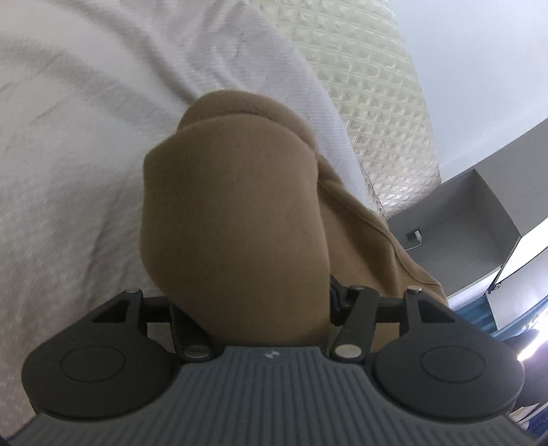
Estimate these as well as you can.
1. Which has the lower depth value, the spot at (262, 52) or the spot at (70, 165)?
The spot at (70, 165).
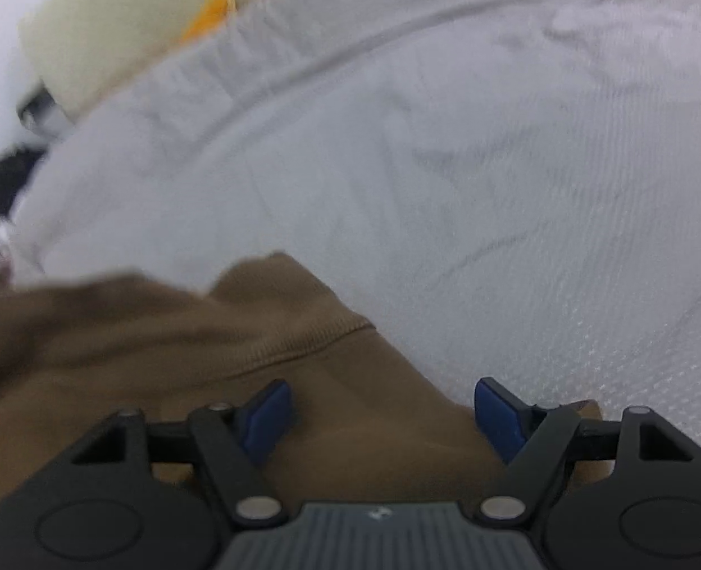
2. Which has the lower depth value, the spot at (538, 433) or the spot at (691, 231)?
The spot at (538, 433).
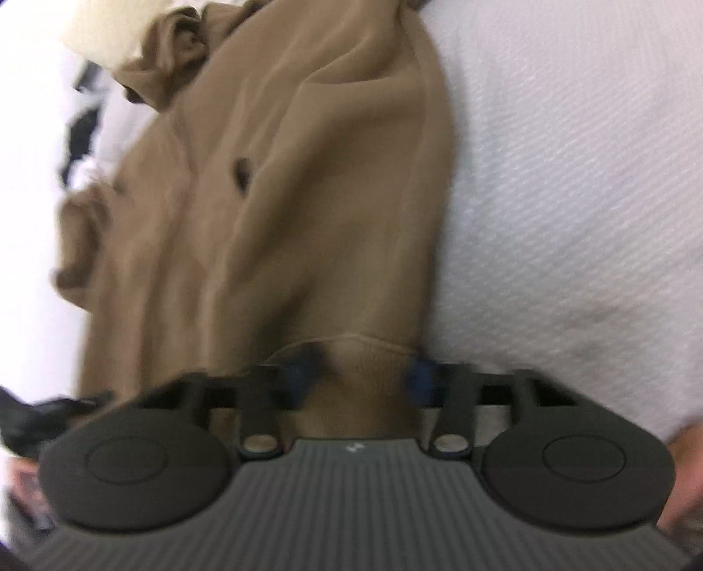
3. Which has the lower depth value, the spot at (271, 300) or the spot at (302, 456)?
The spot at (302, 456).
